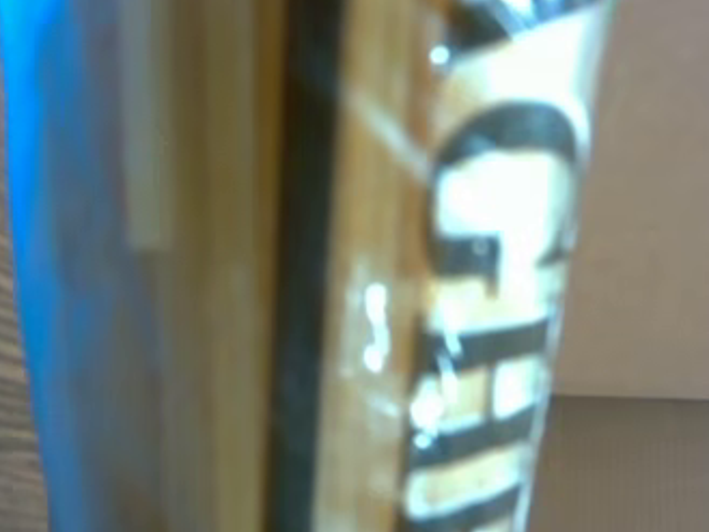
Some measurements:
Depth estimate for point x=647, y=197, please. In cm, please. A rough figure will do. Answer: The depth is 41 cm.
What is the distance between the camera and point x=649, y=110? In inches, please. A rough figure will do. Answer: Its depth is about 14 in.
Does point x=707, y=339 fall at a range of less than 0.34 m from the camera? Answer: no
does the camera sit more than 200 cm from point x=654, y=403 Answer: no
